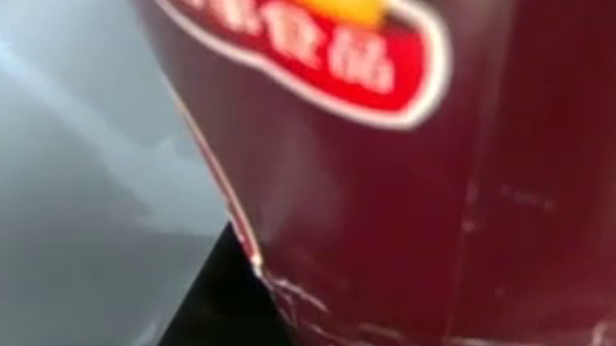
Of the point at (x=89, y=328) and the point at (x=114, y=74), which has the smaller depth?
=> point at (x=89, y=328)
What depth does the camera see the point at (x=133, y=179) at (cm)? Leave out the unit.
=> 22.1
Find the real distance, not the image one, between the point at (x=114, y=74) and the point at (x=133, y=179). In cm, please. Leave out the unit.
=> 3.9
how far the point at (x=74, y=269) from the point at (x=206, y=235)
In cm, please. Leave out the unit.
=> 3.7
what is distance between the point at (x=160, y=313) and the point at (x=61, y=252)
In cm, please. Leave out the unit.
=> 3.5
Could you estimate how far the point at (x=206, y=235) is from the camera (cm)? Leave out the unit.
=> 21.3
